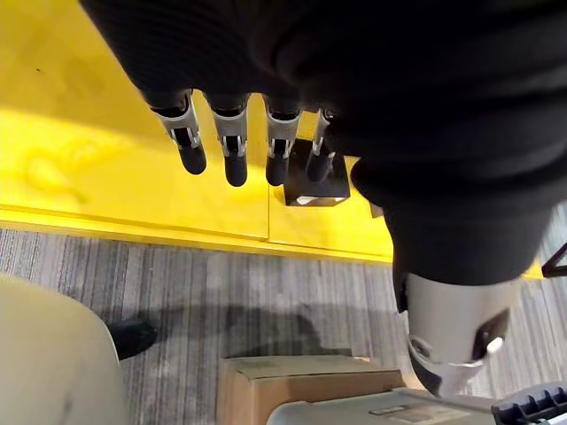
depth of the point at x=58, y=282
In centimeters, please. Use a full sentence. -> Seen from the camera, the point at x=58, y=282 lies at a depth of 45.2 cm.
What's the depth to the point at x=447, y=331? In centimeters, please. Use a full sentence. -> Looking through the camera, the point at x=447, y=331 is about 9.7 cm away.
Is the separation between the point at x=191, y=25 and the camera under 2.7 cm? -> No
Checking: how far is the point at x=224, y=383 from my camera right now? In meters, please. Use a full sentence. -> The point at x=224, y=383 appears at a camera distance of 0.514 m.
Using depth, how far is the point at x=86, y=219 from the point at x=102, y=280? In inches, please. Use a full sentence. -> The point at x=102, y=280 lies at a distance from the point at x=86, y=219 of about 8.2 in.
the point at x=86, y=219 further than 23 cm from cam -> Yes
